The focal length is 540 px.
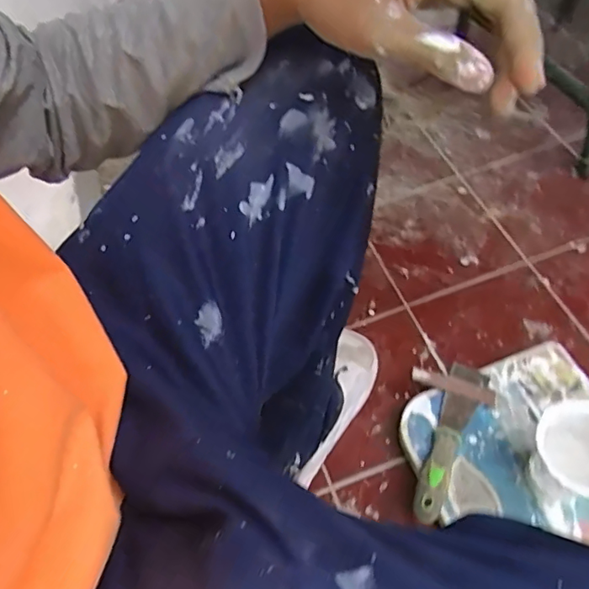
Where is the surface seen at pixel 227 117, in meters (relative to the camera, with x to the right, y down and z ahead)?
(-0.044, -0.116, 0.351)

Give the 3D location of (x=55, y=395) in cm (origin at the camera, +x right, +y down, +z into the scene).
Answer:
(-12.2, 5.1, 27.5)

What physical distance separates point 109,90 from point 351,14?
0.167 m

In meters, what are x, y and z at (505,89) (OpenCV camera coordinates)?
(0.114, -0.111, 0.290)

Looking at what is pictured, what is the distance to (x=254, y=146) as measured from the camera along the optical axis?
1.157 feet

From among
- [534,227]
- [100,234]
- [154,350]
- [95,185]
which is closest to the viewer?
[154,350]

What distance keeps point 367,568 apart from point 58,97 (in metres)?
0.343

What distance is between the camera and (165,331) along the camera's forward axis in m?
0.334

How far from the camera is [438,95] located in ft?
3.486

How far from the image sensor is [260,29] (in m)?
0.324

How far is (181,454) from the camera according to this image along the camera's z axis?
28.2 centimetres

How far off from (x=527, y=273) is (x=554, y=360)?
6.94 inches

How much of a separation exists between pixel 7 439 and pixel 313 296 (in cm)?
22.6

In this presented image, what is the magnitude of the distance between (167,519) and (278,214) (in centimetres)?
19.5

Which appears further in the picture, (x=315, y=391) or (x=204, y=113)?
(x=315, y=391)

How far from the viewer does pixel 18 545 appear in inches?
9.56

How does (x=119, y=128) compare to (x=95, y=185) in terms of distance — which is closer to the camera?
(x=119, y=128)

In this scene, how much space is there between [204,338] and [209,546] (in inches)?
4.95

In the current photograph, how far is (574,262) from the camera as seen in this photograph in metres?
0.827

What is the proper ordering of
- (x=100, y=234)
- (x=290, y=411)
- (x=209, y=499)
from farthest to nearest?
(x=290, y=411) → (x=100, y=234) → (x=209, y=499)

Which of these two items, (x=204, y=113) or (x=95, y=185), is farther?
(x=95, y=185)

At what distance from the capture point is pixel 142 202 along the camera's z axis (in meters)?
0.356

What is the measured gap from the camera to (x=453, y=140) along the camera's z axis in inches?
41.61
